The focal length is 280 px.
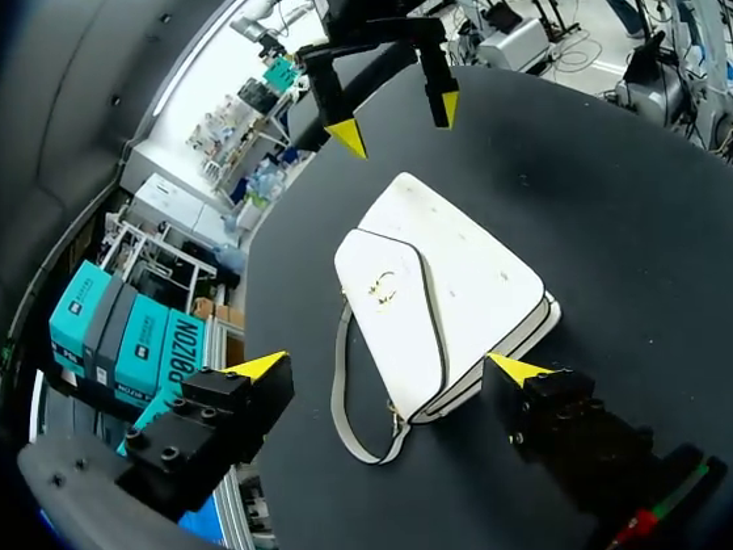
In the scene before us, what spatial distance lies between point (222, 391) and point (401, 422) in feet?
0.662

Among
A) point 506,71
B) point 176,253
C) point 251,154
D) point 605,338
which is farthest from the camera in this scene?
point 251,154

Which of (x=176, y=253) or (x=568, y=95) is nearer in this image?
(x=568, y=95)

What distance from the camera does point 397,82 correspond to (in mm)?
560

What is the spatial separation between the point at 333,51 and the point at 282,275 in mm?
431

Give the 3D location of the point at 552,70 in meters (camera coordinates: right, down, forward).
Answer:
(1.146, -1.281, 1.081)

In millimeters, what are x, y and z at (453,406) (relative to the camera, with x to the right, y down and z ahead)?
(63, 100, 185)

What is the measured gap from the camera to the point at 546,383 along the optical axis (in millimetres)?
67

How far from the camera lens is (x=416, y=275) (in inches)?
8.31

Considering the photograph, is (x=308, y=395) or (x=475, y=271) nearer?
(x=475, y=271)

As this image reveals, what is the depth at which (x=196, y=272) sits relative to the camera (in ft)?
10.680

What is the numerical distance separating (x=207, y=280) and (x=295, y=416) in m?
3.815

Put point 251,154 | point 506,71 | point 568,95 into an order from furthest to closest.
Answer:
point 251,154 > point 506,71 > point 568,95

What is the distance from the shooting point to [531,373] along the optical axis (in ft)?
0.259

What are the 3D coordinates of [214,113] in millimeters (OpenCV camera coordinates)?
(-2710, -2737, 3697)

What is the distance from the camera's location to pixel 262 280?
60.0 centimetres

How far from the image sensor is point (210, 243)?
363.9 centimetres

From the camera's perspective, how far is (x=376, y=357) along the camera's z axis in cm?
21.6

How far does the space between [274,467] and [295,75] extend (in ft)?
15.428

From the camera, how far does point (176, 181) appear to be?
3731mm

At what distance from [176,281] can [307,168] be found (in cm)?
328.2

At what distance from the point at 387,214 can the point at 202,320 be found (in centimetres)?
100.4
